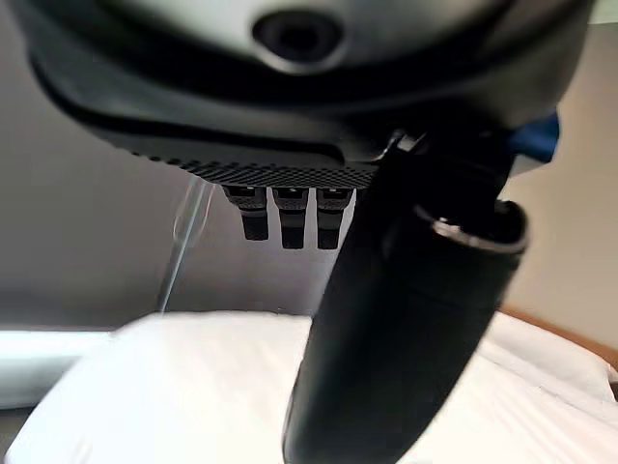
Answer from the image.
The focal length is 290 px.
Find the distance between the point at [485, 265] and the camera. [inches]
2.5
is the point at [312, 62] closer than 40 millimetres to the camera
no
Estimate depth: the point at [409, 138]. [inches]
3.0
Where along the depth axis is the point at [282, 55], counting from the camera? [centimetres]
6.2
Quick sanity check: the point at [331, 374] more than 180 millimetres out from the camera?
no
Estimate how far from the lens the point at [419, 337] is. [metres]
0.068
